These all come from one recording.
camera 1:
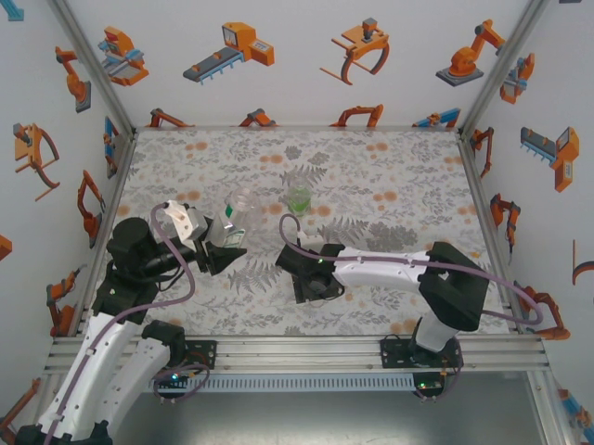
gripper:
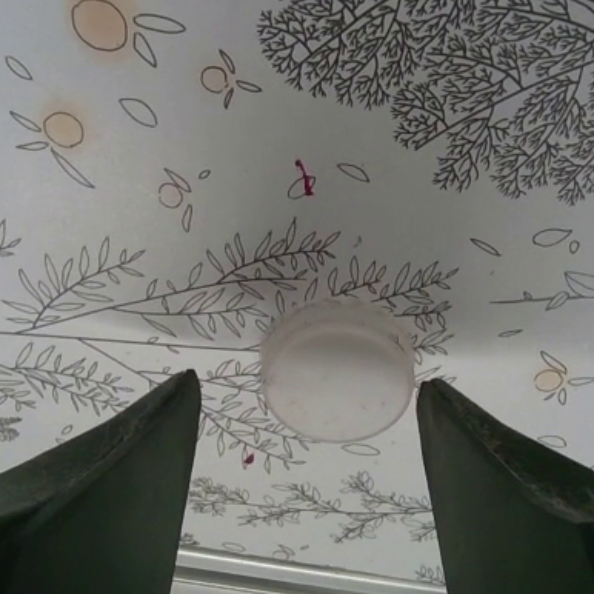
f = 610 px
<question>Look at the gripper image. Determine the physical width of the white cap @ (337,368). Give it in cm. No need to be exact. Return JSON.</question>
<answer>{"value_cm": 4}</answer>
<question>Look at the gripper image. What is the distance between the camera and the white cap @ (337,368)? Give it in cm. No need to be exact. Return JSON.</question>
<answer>{"value_cm": 15}</answer>
